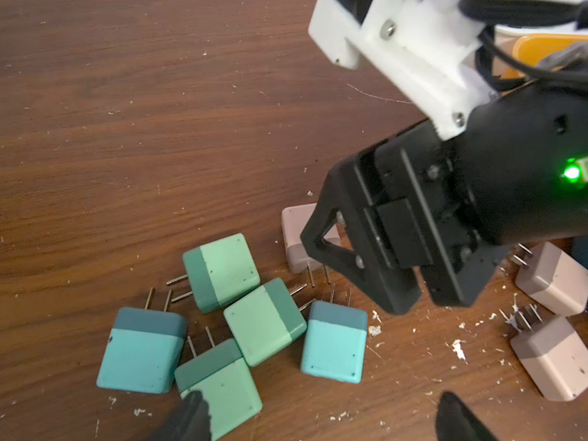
(1) How far must you still advance to be level with the mint plug at 219,384?
Solution: roughly 0.074 m
(2) Is the gripper to the left of the mint plug at 219,384 in the image? (yes/no)
Solution: no
